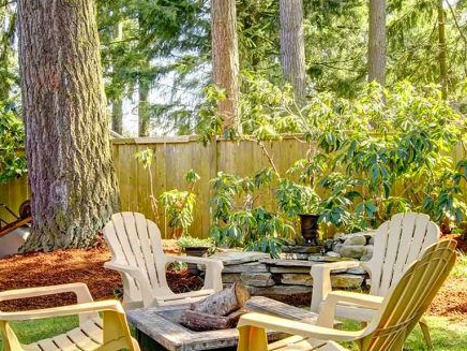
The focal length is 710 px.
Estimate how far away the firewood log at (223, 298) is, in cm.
345.3
